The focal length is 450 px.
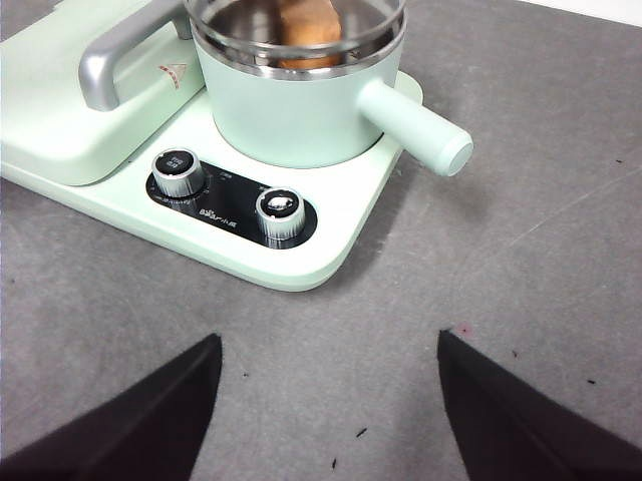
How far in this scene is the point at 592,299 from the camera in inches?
13.92

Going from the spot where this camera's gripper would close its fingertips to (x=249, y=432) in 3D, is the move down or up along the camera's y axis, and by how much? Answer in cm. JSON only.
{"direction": "down", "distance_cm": 9.4}

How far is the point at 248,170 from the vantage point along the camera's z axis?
0.352 m

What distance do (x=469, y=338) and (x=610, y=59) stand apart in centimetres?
43.7

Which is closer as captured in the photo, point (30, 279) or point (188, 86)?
point (30, 279)

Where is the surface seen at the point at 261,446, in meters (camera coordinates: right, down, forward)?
(-0.042, 0.130, 0.285)

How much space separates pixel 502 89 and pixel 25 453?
0.544m

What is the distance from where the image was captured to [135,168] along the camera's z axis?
34.8 centimetres

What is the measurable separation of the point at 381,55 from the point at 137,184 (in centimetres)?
19.9

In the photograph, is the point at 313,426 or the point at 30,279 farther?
the point at 30,279

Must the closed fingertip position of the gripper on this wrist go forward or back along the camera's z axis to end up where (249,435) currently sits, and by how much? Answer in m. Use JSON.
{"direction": "forward", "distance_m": 0.165}

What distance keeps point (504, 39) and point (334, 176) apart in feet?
1.219

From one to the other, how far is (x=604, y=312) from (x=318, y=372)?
223 mm

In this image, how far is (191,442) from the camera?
10.2cm

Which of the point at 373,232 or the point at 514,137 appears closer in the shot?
the point at 373,232

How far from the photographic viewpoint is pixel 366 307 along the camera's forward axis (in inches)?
13.60

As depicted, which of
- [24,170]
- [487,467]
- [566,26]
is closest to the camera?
[487,467]

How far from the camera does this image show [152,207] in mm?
326

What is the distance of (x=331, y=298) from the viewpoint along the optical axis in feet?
1.146

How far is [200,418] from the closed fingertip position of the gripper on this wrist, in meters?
0.038

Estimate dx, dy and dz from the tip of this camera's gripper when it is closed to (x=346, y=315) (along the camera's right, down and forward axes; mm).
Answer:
(12, 28, 217)

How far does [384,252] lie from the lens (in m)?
0.377

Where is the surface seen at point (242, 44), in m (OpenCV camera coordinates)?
(-0.054, -0.122, 0.285)

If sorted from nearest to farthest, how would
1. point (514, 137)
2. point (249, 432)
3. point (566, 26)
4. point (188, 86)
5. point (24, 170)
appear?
point (249, 432)
point (24, 170)
point (188, 86)
point (514, 137)
point (566, 26)

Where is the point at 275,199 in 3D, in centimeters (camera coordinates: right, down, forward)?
(-3.7, -2.7, 31.1)

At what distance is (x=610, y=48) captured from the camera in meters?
0.567

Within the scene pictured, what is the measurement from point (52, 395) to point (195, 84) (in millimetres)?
265
